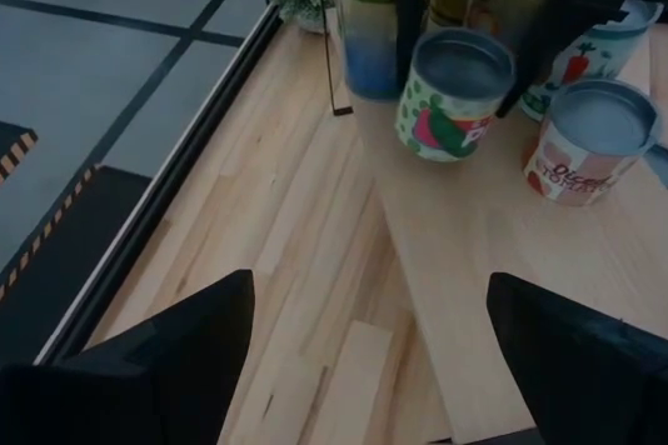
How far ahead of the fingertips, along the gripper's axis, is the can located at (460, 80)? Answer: 16.3 cm.
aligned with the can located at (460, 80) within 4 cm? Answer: No.
